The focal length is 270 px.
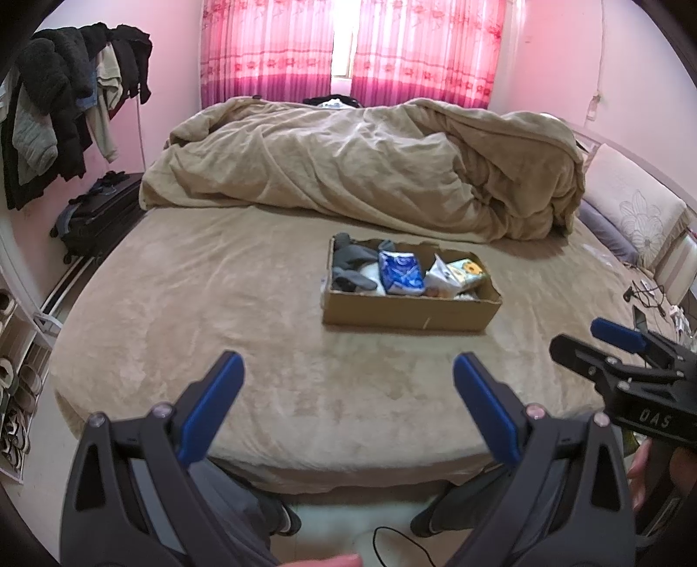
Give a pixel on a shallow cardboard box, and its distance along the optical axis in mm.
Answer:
[405,312], 349 mm

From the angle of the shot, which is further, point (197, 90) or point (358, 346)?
point (197, 90)

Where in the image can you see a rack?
(17, 336)

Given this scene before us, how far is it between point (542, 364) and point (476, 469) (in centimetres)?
20.6

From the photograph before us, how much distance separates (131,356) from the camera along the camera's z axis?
27.9 centimetres

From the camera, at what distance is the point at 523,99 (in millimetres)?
1812

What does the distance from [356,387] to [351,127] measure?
0.664 meters

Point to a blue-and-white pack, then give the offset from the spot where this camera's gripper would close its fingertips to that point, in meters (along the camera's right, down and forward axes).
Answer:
[401, 273], offset (0.078, -0.047, 0.242)

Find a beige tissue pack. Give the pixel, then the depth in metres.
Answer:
(468, 271), 0.391 metres

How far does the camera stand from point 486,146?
48.5 cm

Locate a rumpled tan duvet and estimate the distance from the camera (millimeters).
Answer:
(370,166), 538 millimeters

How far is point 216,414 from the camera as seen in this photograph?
0.085m

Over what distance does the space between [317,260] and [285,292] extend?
98 mm

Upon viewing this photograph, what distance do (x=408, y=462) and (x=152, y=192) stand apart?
82.9 cm

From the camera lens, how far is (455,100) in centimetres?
224.1

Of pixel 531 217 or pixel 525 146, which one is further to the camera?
pixel 531 217

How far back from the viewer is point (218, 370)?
0.319 feet

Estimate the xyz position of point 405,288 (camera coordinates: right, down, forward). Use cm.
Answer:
(7.9, 0.9, 35.7)

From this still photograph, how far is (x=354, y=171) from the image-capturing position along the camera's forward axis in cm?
54.0

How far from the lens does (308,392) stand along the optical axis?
296mm

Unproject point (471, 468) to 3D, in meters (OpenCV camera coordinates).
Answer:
(0.195, 0.291, 0.309)

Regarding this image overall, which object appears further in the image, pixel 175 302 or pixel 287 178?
pixel 287 178

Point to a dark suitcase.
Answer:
(100, 214)
